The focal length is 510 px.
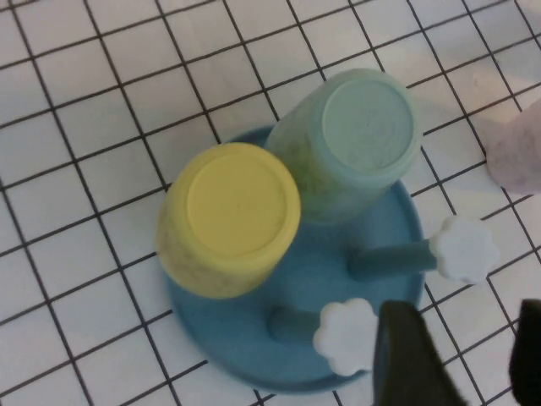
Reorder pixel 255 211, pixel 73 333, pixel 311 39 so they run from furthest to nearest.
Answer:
pixel 311 39, pixel 73 333, pixel 255 211

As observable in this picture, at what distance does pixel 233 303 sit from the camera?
0.36 m

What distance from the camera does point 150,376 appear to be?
345 mm

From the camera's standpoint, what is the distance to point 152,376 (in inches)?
13.59

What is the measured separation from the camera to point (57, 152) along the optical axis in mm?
365

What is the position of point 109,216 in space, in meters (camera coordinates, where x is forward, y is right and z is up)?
(0.361, -0.111, -0.004)

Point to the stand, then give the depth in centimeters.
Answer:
(393, 223), 38.6 centimeters

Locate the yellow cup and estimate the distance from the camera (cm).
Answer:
(232,212), 22.6 cm

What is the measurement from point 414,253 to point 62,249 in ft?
0.77

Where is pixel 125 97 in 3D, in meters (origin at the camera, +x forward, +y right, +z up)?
(0.382, -0.105, 0.083)

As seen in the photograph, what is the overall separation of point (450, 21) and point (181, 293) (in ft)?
1.05

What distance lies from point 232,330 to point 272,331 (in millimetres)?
29

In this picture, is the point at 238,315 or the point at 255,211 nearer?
the point at 255,211

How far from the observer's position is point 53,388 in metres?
0.34

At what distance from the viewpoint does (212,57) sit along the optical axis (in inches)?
15.65

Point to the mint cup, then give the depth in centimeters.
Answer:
(355, 144), 23.5 centimeters

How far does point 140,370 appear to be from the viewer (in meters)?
0.34

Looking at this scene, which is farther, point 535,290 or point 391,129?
point 535,290

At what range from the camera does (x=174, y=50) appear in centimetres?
39.5

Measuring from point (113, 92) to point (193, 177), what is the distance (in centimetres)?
18.7
